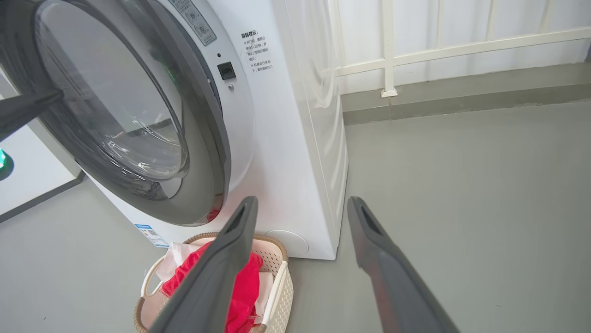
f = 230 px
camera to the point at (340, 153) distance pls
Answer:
686 mm
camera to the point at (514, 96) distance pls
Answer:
899 mm
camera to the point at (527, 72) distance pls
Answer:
991 mm
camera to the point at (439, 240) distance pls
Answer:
557 mm
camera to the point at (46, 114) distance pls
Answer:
435 mm
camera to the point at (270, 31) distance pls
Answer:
274 mm
